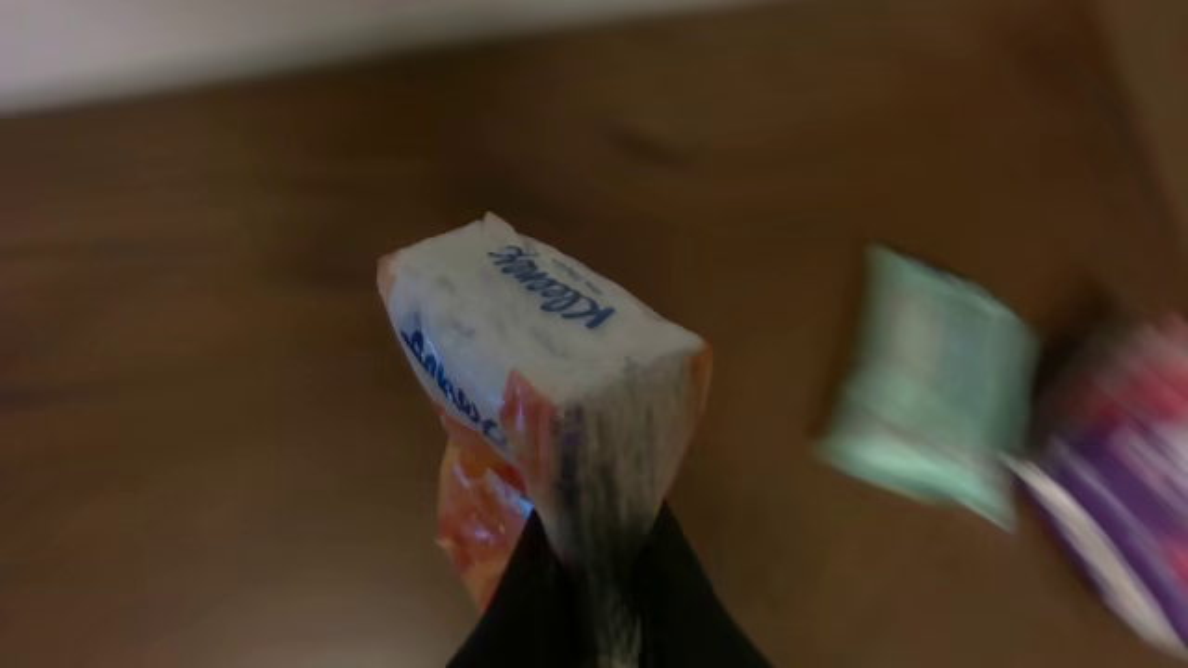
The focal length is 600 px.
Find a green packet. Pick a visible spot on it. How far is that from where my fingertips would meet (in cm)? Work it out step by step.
Where the fingertips would meet: at (587, 552), depth ~ 9.5 cm
Green packet: at (930, 414), depth ~ 32.9 cm
Forward = object depth - fingertip depth = 32.9 - 9.5 = 23.4 cm
Right of the fingertips ~ 18.8 cm
Down from the fingertips ~ 1.1 cm
Total distance = sqrt(forward**2 + right**2 + down**2) = sqrt(23.4**2 + 18.8**2 + 1.1**2) = 30.0 cm
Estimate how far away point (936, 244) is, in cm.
36.5
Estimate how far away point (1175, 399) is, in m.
0.322
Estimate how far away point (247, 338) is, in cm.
25.9
